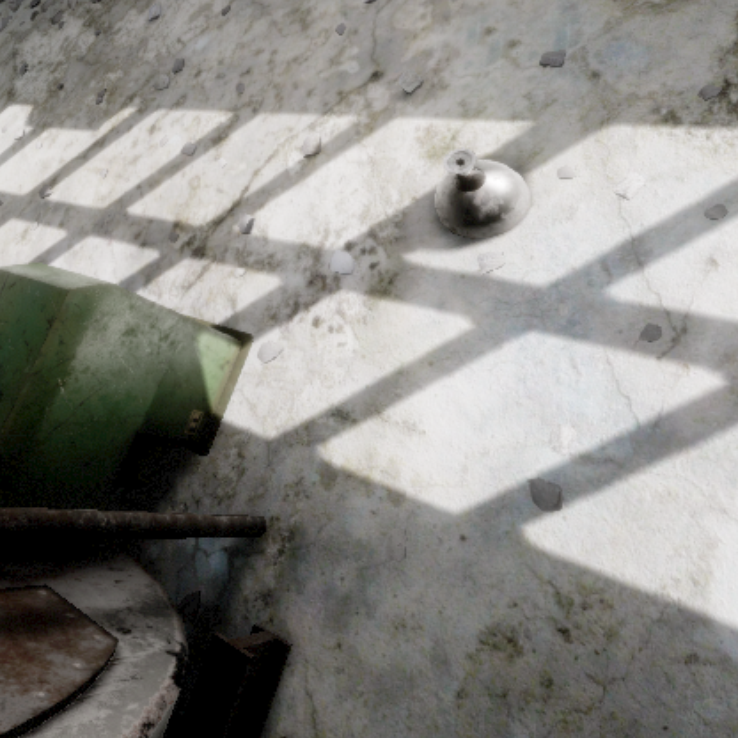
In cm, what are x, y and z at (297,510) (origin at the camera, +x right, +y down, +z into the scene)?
(-42, 82, 352)

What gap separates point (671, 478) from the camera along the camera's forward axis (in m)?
2.69

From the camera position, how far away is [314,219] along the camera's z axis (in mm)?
4021

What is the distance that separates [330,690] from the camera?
10.4ft

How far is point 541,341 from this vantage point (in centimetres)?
310

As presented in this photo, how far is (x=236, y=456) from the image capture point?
12.5 ft

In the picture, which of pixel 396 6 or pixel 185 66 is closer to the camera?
pixel 396 6

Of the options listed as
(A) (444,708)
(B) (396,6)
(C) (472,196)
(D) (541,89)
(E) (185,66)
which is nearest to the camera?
(A) (444,708)

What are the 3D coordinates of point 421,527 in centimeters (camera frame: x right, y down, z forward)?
(29, 83, 316)

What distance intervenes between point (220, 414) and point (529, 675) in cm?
237

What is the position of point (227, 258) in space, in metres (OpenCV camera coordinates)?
(-1.07, -0.87, 4.30)

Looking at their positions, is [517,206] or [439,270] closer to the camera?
[517,206]

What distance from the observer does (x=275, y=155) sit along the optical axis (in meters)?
4.36

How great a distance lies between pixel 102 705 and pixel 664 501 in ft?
8.03

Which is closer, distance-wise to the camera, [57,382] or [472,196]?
[57,382]

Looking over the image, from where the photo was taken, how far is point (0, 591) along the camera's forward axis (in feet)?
8.86

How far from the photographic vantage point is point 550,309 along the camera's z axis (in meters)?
3.12

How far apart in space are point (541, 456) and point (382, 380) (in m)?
1.03

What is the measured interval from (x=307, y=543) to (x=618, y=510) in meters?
1.71

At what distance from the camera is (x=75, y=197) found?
5.39m

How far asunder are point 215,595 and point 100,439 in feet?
3.86

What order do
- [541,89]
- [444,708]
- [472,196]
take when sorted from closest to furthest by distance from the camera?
[444,708] < [472,196] < [541,89]

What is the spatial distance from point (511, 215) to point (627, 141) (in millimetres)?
795
